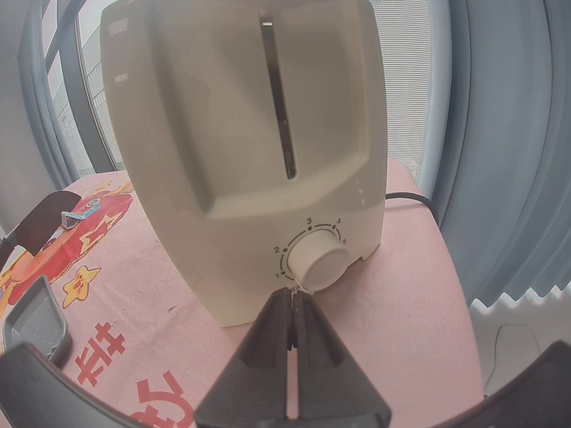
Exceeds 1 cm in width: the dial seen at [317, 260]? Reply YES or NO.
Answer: YES
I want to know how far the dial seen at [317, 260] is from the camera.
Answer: Its depth is about 8.1 cm.
